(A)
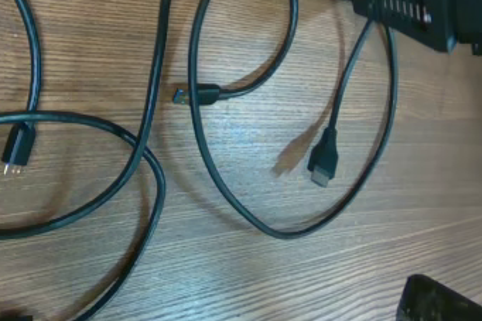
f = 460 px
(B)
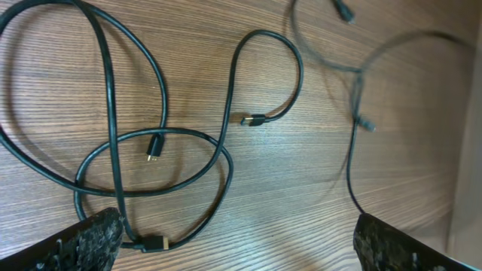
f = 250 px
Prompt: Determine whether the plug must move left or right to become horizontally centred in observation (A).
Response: Left

